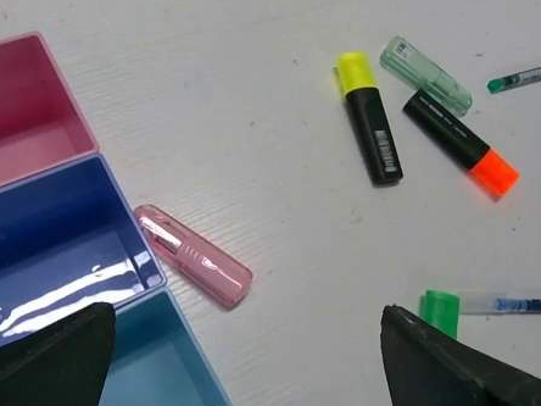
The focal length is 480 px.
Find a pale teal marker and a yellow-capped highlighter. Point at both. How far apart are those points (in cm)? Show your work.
Pale teal marker: at (425, 74), depth ≈ 38.6 cm
Yellow-capped highlighter: at (369, 116), depth ≈ 35.5 cm
Gap in the image plane ≈ 6.8 cm
Depth gap = 38.6 − 35.5 = 3.1 cm
Straight-line distance = √(gap in the image plane² + depth gap²) = √(6.8² + 3.1²) = 7.5 cm
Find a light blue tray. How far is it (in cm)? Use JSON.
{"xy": [168, 390], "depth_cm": 27.6}
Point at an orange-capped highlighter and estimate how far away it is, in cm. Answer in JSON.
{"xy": [461, 143], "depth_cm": 37.2}
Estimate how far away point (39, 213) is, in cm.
25.3
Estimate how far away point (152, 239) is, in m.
0.294
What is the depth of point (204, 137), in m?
0.330
